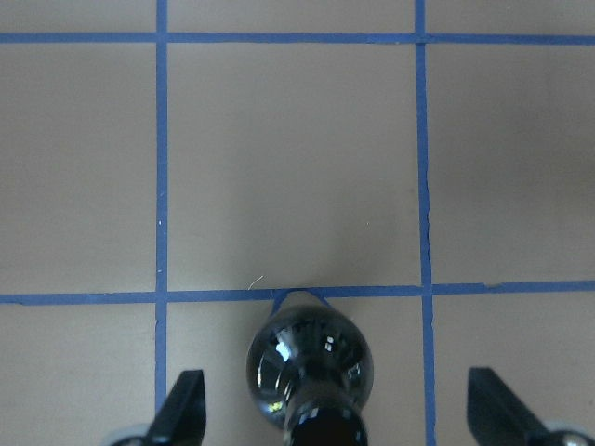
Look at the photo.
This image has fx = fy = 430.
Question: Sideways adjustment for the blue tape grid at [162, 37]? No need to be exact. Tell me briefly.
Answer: Maybe 14 centimetres left.

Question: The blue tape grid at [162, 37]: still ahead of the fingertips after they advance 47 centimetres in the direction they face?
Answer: No

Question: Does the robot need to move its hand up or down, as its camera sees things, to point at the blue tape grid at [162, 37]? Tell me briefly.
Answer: Up, in the camera frame.

